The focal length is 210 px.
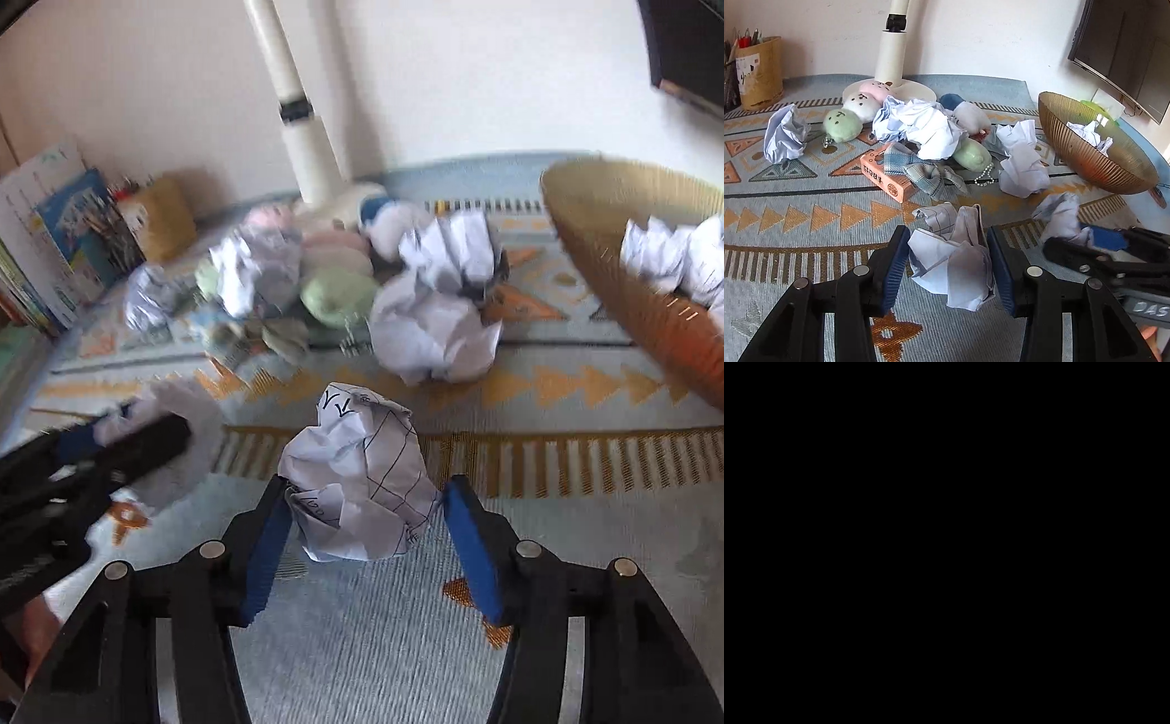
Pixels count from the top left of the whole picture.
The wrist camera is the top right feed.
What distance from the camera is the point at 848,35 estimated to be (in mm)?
297

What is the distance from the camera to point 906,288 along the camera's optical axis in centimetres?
13.0

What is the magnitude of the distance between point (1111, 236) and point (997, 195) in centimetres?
12.5

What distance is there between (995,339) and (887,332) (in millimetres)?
72

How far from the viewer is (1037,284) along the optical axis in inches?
2.57

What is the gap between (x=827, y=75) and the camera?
0.337m

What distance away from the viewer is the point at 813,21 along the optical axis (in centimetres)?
24.7

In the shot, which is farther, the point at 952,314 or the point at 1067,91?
the point at 1067,91

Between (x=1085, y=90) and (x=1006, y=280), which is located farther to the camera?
(x=1085, y=90)

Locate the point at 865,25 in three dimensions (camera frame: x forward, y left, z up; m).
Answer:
(0.294, 0.154, 0.293)

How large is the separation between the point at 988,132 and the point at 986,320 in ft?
0.785

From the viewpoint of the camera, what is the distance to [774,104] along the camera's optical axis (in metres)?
0.262

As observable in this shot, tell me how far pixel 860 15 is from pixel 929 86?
0.689ft

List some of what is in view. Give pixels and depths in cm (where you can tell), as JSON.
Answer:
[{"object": "bead chain", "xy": [985, 176]}, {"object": "crumpled paper ball", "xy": [954, 256], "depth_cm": 9.0}, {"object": "patterned blue rug", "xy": [778, 256], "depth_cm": 11.4}, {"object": "tilted golden bowl", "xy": [1086, 153], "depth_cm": 21.9}, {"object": "orange box", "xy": [889, 178], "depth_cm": 17.4}]

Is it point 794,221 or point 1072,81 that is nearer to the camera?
point 794,221

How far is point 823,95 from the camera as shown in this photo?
305 mm

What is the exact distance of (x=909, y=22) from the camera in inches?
12.45

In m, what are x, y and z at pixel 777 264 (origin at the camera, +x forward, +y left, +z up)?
(0.110, 0.127, -0.063)
